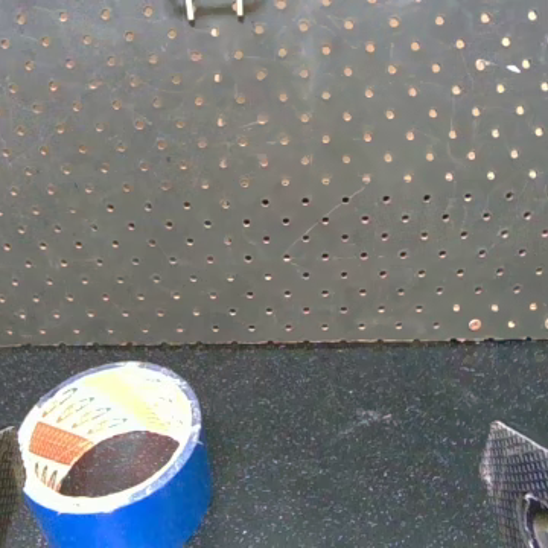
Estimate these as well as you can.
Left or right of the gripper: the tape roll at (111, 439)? left
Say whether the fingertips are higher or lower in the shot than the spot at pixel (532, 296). lower
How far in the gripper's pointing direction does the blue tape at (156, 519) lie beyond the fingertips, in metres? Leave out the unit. 0.066
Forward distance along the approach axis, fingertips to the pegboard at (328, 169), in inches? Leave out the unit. 9.3
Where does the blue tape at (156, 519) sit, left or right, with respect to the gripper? left
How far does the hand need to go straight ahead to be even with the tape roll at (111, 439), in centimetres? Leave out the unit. 14.0
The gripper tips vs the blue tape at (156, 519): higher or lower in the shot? higher
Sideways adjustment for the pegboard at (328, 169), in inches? right: 1.7
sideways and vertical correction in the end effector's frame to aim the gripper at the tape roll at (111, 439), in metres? left: 0.087, down: 0.151
